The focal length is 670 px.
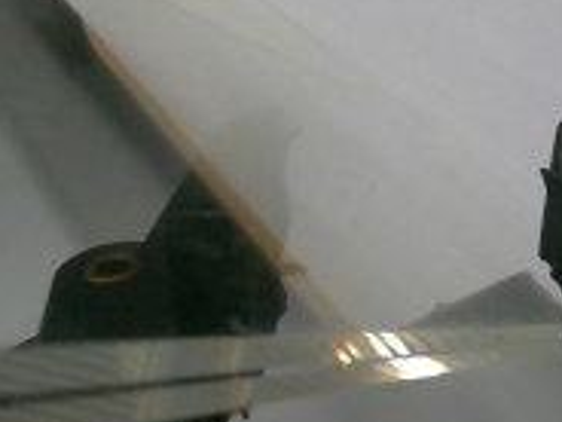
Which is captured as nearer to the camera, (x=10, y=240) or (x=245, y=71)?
(x=10, y=240)

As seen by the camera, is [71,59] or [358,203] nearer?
[358,203]

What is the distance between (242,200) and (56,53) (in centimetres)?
10.8

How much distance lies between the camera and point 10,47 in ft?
0.860

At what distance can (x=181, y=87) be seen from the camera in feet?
0.790

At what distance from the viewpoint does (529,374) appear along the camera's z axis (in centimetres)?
16.1

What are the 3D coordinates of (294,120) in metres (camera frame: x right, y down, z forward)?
(0.005, -0.031, 0.226)

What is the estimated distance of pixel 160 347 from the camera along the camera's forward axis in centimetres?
6.5

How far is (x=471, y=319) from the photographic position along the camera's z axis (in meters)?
0.172

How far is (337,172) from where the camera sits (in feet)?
0.685

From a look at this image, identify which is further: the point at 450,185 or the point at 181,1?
the point at 181,1

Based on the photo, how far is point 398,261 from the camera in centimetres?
18.6

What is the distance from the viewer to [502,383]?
0.160m

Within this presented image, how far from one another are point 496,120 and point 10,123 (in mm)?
166

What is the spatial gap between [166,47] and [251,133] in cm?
6.1

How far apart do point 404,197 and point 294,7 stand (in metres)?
0.111

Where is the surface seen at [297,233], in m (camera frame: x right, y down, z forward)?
(0.005, 0.006, 0.194)
